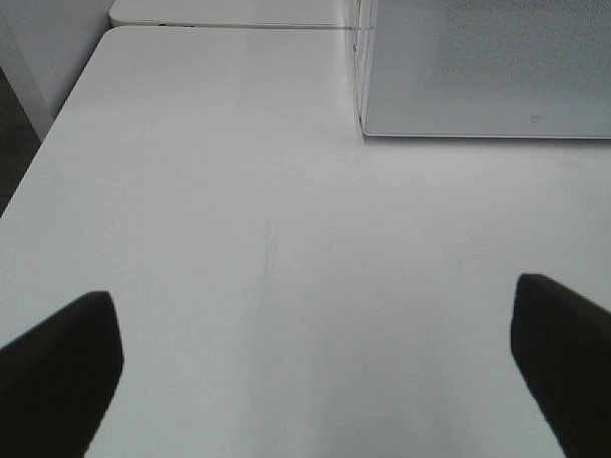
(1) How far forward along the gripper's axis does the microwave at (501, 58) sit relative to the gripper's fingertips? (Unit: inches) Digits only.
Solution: 15.1
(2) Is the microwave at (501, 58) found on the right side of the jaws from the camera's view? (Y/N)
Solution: Y
